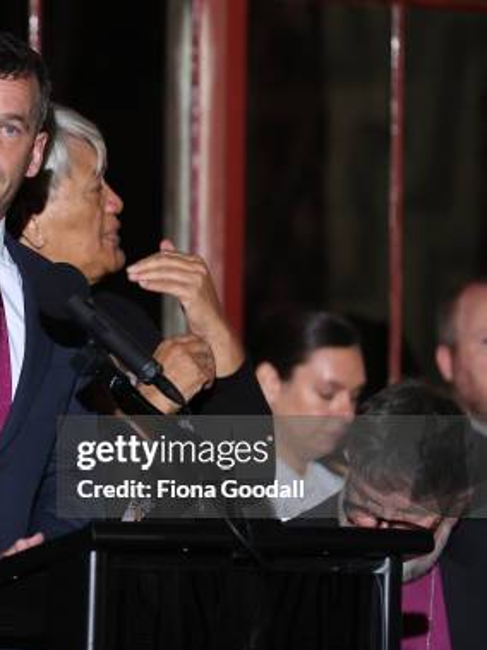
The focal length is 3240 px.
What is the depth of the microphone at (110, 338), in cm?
526.9
